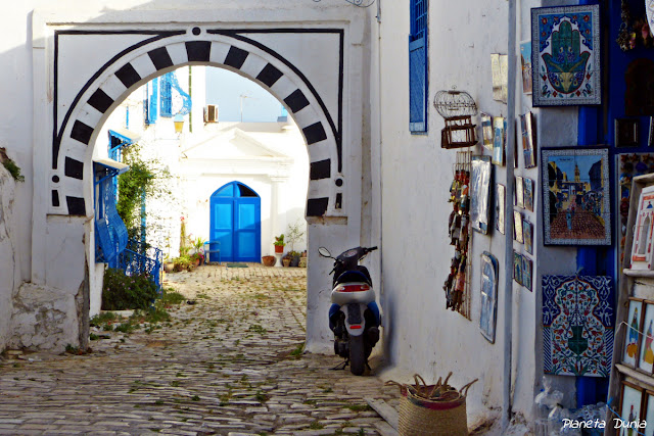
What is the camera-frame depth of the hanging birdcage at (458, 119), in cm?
529.3
